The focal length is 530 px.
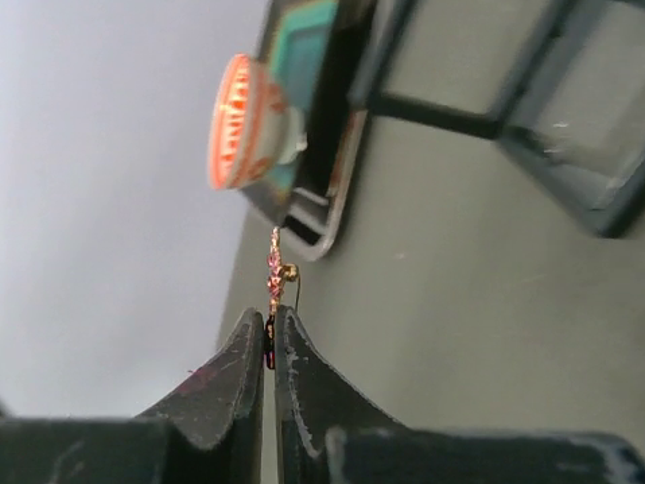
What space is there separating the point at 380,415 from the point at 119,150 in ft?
1.982

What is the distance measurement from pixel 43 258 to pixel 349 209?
44.4 cm

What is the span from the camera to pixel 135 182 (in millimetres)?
627

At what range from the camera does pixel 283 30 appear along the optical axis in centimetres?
50.8

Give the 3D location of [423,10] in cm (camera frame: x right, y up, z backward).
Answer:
(5.8, 13.5, -31.0)

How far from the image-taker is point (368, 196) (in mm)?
340

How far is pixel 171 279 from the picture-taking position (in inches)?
26.76

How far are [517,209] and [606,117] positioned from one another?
1.95 inches

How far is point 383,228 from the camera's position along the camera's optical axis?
31.7 cm

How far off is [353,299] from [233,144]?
0.224 metres

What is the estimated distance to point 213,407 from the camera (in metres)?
0.079

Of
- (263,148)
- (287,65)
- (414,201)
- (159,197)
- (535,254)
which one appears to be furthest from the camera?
(159,197)

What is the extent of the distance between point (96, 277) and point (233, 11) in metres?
0.363

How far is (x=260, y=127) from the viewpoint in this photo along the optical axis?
1.329ft

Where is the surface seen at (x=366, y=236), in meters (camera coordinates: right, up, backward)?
(0.027, 0.003, -0.334)

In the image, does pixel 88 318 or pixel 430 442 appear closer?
pixel 430 442

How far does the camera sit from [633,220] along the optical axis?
17.1 cm

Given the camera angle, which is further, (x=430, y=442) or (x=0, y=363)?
(x=0, y=363)

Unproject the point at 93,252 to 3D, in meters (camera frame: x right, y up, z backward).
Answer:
(-0.285, -0.013, -0.638)

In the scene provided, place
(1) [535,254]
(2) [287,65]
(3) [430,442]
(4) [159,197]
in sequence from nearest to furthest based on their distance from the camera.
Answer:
1. (3) [430,442]
2. (1) [535,254]
3. (2) [287,65]
4. (4) [159,197]

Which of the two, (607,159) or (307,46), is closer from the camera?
(607,159)

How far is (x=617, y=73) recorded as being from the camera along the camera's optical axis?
7.07 inches

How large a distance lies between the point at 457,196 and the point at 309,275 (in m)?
0.179
